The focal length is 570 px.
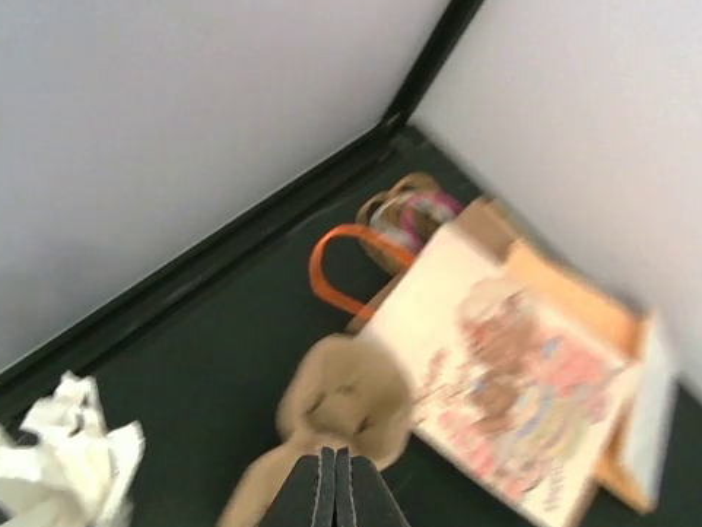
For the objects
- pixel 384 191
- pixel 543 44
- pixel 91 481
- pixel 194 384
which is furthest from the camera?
pixel 384 191

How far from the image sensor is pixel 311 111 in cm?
59.7

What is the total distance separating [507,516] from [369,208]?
1.212 feet

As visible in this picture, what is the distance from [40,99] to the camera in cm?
30.4

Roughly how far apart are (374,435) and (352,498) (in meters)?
0.438

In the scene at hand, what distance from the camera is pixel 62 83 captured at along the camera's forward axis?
309mm

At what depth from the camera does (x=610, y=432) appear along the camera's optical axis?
0.593m

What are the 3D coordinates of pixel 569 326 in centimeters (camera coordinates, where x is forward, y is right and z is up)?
(63.7, 24.1, -7.0)

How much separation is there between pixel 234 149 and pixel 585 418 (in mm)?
445

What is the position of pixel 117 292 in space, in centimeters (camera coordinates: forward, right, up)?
(56.0, -23.2, -2.9)

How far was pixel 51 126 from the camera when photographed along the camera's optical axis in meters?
0.326

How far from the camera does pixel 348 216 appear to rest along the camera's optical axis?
68.2cm

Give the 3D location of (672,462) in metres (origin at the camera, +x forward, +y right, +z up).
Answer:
(0.670, 0.377, -0.233)

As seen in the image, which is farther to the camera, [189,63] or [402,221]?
[402,221]

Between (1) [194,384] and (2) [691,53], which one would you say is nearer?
(1) [194,384]

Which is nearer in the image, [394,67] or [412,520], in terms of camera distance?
[412,520]

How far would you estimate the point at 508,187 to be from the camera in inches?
30.69

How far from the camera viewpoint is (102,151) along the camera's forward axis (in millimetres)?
380

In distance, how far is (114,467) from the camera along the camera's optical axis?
295 millimetres

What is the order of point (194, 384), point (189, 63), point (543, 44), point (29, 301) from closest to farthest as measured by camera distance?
point (189, 63) → point (29, 301) → point (194, 384) → point (543, 44)

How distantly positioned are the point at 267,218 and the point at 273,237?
0.027m

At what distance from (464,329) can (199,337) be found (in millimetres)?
273

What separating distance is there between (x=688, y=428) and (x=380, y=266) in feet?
1.422
